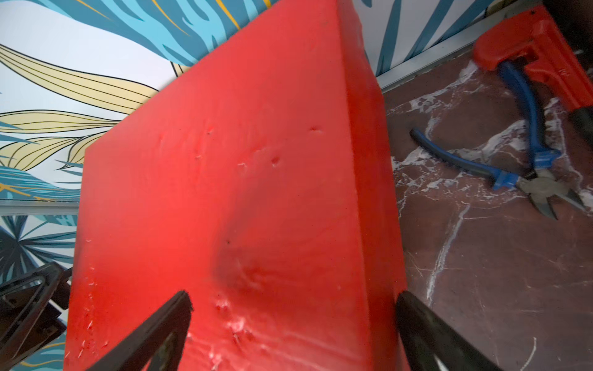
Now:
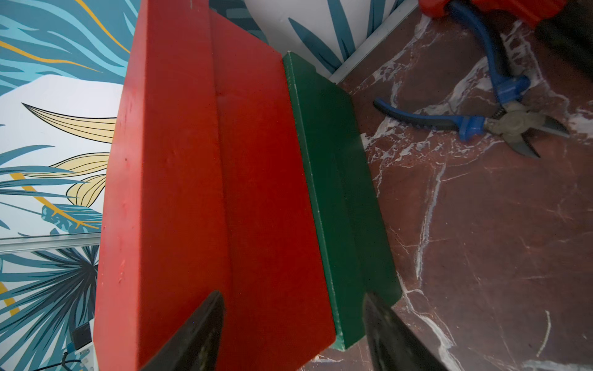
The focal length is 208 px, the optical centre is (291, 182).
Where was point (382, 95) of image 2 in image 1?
[419, 126]
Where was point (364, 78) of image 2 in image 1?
[401, 103]
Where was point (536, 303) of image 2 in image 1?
[527, 330]
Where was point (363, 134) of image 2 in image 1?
[392, 158]
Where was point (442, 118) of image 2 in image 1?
[480, 166]
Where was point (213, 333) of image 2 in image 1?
on the gripper
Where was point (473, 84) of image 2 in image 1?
[506, 141]
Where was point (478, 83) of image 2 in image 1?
[511, 141]
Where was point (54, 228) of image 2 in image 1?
out of view
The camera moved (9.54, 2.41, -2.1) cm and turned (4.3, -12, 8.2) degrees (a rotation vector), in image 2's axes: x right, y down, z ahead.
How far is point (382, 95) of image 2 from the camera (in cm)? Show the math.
In image 1: (419, 126)
Lens distortion: small, but non-square pixels can throw off triangulation
Estimated depth ≈ 26.0 cm
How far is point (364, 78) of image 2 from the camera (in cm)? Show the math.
In image 1: (401, 103)
Lens distortion: small, but non-square pixels can throw off triangulation
Estimated depth ≈ 28.1 cm
